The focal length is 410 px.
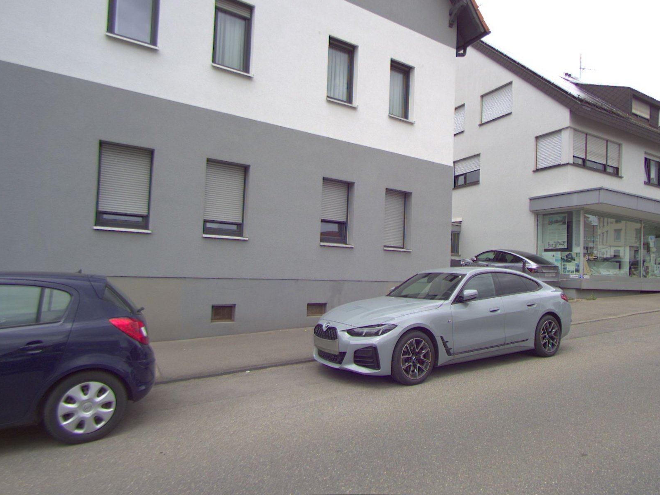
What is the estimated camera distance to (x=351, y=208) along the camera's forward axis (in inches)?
383

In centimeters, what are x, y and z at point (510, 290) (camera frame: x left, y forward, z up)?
(-287, 624, -65)

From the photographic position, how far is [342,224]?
9.93 metres

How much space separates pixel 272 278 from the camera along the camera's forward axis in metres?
8.78

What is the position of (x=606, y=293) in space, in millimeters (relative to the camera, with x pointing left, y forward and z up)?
(-10627, 14933, -1704)

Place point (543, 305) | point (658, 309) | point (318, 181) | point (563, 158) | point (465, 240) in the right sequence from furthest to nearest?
1. point (465, 240)
2. point (563, 158)
3. point (658, 309)
4. point (318, 181)
5. point (543, 305)

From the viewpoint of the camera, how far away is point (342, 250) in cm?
956

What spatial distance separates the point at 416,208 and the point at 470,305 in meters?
5.29

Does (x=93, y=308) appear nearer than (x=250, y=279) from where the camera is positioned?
Yes

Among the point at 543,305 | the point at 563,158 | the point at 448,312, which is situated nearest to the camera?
the point at 448,312

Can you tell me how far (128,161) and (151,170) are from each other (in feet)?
1.45

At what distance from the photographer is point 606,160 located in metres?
16.5

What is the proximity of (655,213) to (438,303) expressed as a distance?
53.7 feet

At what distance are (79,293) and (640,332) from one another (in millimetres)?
9643

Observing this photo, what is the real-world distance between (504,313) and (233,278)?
5.20 metres

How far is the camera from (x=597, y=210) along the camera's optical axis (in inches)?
638

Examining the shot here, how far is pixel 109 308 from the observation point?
3.98m

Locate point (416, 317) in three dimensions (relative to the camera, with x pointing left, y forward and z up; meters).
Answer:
(-1.12, 5.23, -0.88)

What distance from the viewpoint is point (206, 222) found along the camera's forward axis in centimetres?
856

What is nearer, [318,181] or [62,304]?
[62,304]

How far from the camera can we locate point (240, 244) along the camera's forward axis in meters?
8.46

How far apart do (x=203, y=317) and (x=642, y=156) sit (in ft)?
69.4

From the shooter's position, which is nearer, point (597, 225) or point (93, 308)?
point (93, 308)
